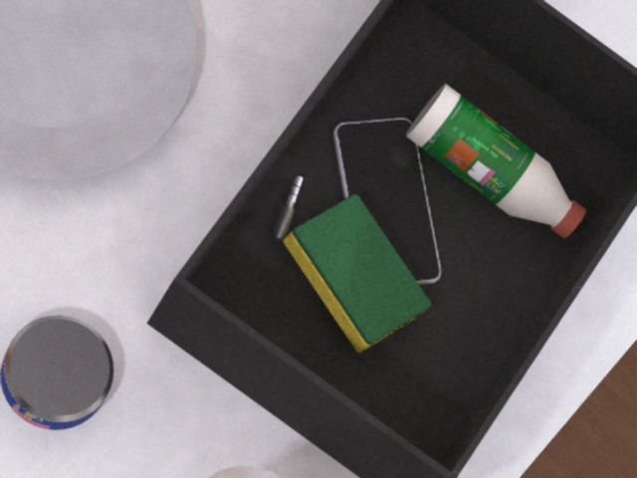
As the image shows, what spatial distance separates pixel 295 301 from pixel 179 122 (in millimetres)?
175

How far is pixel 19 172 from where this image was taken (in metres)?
2.001

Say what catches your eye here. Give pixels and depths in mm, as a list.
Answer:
- bottle [494,161]: 2063 mm
- plug [287,212]: 2054 mm

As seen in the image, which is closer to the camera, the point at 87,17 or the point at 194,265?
the point at 194,265

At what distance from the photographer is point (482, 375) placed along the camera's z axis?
2063 mm

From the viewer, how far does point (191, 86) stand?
208.4cm

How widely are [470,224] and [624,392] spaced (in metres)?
0.827

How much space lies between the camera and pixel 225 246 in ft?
6.711

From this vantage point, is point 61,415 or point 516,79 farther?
point 516,79

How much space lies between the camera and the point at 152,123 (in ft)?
6.708

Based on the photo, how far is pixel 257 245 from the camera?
6.733 ft

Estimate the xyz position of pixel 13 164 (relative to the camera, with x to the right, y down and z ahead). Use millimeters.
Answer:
(-241, -59, 2005)

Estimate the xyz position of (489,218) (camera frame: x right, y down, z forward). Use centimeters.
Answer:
(14.2, -1.7, 210.7)

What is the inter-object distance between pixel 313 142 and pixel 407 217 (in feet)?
0.327

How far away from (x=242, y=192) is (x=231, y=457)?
21.6 cm

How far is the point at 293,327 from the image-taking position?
6.686 feet

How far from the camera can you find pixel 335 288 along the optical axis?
2010 mm
